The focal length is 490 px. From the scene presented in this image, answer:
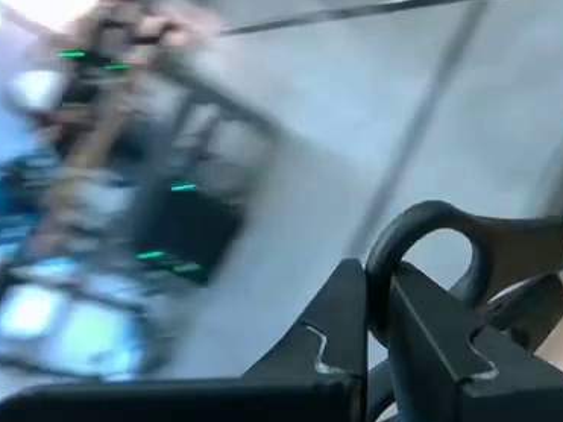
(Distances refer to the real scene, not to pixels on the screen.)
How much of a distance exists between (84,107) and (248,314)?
5.404 feet

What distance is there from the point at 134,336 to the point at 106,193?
0.917 m

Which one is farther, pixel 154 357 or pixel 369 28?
pixel 154 357

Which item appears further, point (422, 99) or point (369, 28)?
point (369, 28)

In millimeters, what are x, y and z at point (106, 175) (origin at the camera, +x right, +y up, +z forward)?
(-1045, 220, 3139)

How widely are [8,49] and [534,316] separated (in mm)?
3628

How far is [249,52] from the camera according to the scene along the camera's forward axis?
12.435 ft

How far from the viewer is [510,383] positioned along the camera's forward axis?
0.056 metres

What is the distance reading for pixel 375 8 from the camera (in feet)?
8.656

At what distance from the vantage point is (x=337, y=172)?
2.340 metres

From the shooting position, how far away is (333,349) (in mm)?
67

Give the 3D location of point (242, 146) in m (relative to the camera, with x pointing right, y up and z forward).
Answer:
(-0.241, 0.418, 3.223)

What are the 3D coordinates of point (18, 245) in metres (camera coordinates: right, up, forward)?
(-1.530, -0.199, 3.107)

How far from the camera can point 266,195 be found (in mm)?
2873

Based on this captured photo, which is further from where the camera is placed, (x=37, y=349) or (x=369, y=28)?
(x=37, y=349)

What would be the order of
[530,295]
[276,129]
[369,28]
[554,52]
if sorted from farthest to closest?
[276,129], [369,28], [554,52], [530,295]

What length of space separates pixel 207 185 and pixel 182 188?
0.187m

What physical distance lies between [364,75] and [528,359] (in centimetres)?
255.0

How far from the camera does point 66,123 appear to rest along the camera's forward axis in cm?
310.3

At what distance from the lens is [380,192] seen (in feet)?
6.605

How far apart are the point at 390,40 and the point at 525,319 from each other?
2477 millimetres

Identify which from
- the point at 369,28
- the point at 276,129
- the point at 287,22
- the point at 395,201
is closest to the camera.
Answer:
the point at 395,201

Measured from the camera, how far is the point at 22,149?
324.3 cm
